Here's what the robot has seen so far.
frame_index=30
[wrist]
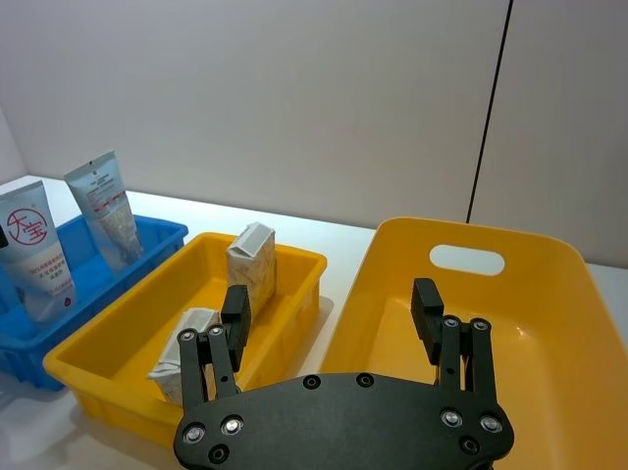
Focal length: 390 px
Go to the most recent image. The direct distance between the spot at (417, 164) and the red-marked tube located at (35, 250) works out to 0.497 m.
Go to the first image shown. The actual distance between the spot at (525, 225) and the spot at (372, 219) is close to 0.238 m.
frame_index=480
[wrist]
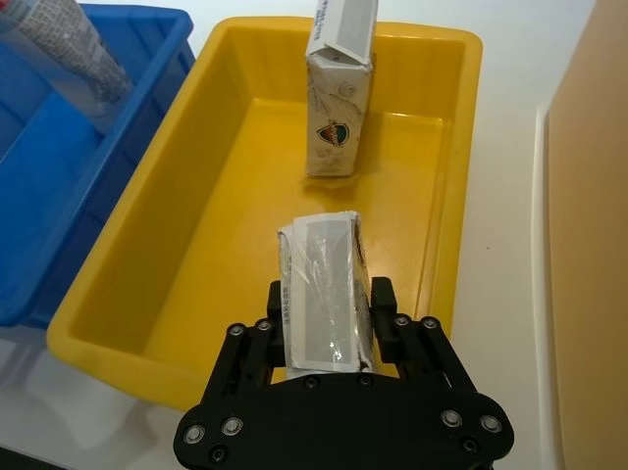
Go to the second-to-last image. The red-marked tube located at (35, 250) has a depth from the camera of 0.369 m.
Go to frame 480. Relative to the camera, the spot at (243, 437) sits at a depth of 0.104 m.
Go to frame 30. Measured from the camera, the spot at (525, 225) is 0.588 m away.
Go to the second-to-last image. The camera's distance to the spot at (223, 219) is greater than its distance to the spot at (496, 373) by 0.301 m.
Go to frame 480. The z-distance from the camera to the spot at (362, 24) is 0.195 m.
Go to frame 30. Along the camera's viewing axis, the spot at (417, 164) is 0.592 m out.
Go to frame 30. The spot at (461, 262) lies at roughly 0.585 m from the camera.
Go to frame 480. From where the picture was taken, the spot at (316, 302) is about 0.147 m away.
